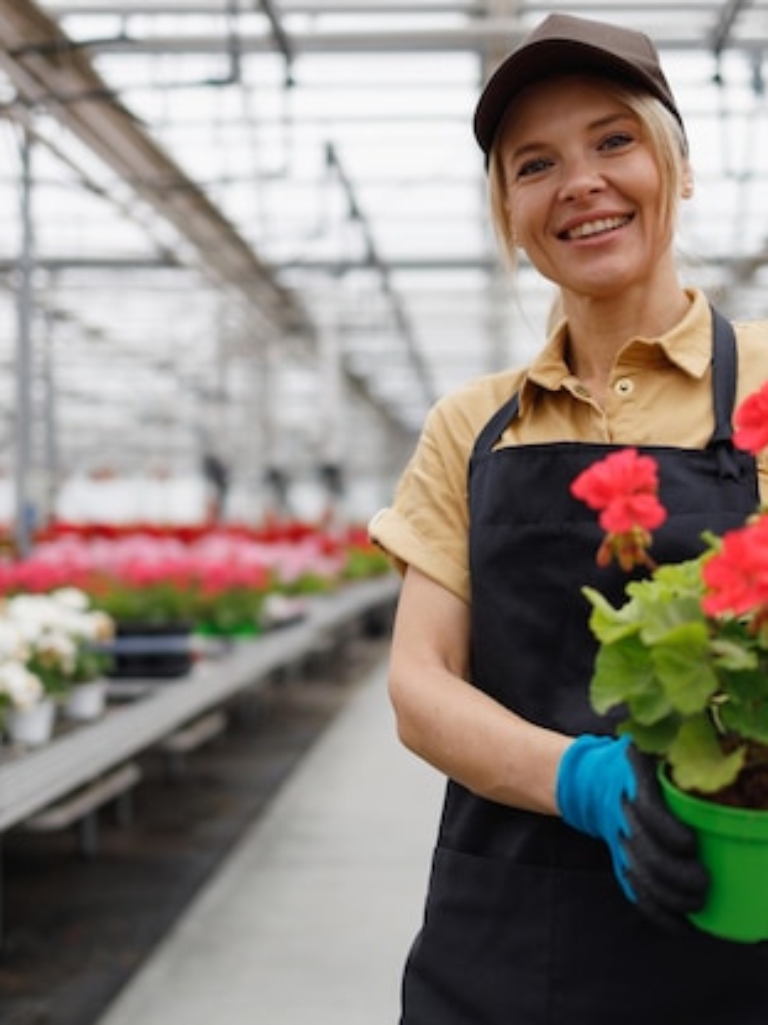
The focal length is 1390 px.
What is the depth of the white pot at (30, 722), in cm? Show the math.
Edge pixels: (37, 701), (36, 747)
Real size ≈ 11.8 cm
Size in pixels = √((37 - 36)² + (747 - 701)²) = 46 px
Depth = focal length × real size / size in pixels = 1390 × 11.8 / 46 = 356.6 cm
